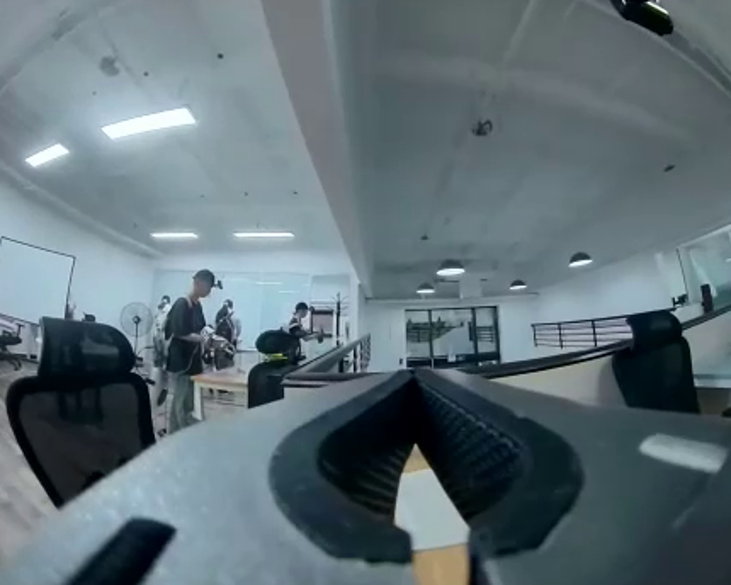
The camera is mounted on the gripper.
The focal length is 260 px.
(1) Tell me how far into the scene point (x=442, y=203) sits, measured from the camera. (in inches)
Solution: 175.8 in
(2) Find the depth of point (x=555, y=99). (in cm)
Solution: 191.5 cm
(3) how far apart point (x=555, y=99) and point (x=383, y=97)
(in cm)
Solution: 204.8 cm
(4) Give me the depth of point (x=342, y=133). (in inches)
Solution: 46.8 in
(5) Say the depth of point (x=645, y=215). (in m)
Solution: 3.215 m
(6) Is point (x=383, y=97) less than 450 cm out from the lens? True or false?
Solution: true
